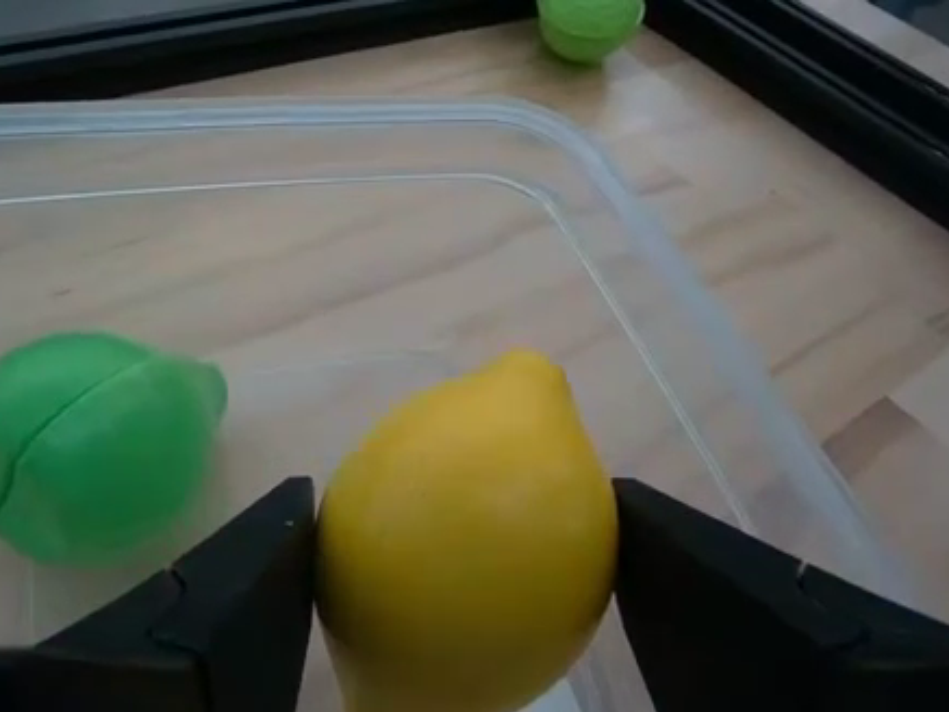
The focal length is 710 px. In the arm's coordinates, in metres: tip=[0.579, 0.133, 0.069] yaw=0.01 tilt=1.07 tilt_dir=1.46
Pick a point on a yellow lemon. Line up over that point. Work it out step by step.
Yellow lemon: pixel (463, 552)
Going straight down, the gripper lands at: (463, 520)
Gap right in the picture ~ -0.007 m
Gap up in the picture ~ -0.017 m
Picture right, in the arm's axes = (cos(yaw), sin(yaw)) = (cos(0.01), sin(0.01)) = (1.000, 0.010)
Picture up, in the arm's axes = (-sin(yaw), cos(yaw)) = (-0.010, 1.000)
Move = gap right * picture right + gap up * picture up = -0.007 * (1.000, 0.010) + (-0.017) * (-0.010, 1.000) = (-0.007, -0.017) m
New position = tip + move = (0.579, 0.133) + (-0.007, -0.017) = (0.572, 0.116) m
Distance to move = sqrt((-0.007)**2 + (-0.017)**2) = 0.018 m
Lined up to begin with (within 0.02 m)? 0.018 < 0.02, so yes
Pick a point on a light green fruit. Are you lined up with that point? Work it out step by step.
Light green fruit: pixel (79, 443)
Going straight down, the gripper lands at: (463, 520)
Gap right in the picture ~ -0.065 m
Gap up in the picture ~ 0.019 m
Picture right, in the arm's axes = (cos(yaw), sin(yaw)) = (cos(0.01), sin(0.01)) = (1.000, 0.010)
Picture up, in the arm's axes = (-sin(yaw), cos(yaw)) = (-0.010, 1.000)
Move = gap right * picture right + gap up * picture up = -0.065 * (1.000, 0.010) + 0.019 * (-0.010, 1.000) = (-0.065, 0.018) m
New position = tip + move = (0.579, 0.133) + (-0.065, 0.018) = (0.514, 0.151) m
Distance to move = sqrt((-0.065)**2 + 0.018**2) = 0.067 m
Lined up (within 0.02 m)? 0.067 >= 0.02, so no
